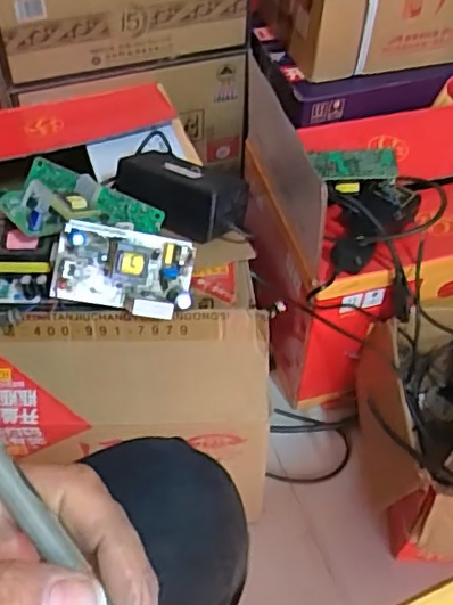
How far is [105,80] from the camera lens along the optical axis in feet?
3.29

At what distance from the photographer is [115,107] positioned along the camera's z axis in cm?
100.6

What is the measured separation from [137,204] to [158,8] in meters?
0.39

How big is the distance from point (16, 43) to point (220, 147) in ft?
1.28

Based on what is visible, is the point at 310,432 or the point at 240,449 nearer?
the point at 240,449

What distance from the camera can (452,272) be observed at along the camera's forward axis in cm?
83.9

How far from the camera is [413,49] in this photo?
95.7 centimetres

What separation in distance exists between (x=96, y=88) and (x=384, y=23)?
1.402ft

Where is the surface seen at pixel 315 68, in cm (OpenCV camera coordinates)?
(12.7, -33.4, 95.2)

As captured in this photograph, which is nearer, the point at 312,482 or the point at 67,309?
the point at 67,309

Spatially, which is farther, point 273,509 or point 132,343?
point 273,509

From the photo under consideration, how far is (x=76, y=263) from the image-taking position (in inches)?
23.30

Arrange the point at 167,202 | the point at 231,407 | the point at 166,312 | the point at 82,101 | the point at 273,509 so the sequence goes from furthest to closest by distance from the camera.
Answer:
the point at 82,101, the point at 273,509, the point at 167,202, the point at 231,407, the point at 166,312

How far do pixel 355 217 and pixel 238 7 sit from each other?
38.9 centimetres

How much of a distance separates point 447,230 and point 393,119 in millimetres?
214

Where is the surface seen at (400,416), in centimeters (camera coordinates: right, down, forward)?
(19.5, 12.7, 77.8)

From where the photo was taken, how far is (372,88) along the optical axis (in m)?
0.95

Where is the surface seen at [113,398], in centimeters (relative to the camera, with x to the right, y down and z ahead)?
(-11.1, 9.2, 65.9)

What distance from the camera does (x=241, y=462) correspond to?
0.74m

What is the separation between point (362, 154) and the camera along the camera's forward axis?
32.65 inches

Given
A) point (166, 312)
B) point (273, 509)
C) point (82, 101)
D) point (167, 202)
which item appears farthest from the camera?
point (82, 101)

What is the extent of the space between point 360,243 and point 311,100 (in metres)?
0.27

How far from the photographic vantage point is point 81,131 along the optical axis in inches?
36.54
